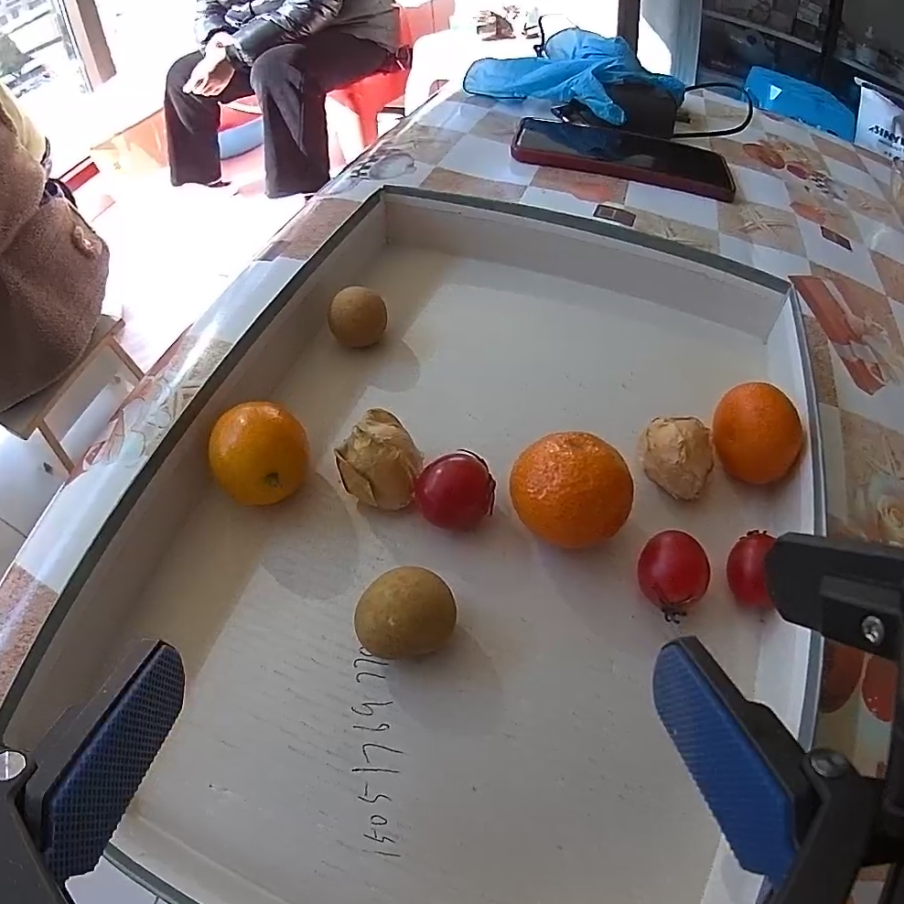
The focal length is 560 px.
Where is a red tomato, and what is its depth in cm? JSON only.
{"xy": [455, 491], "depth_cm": 16.9}
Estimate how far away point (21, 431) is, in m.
0.738
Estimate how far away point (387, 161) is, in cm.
33.3
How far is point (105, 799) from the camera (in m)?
0.068
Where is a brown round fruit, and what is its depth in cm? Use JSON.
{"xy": [406, 612], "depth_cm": 14.5}
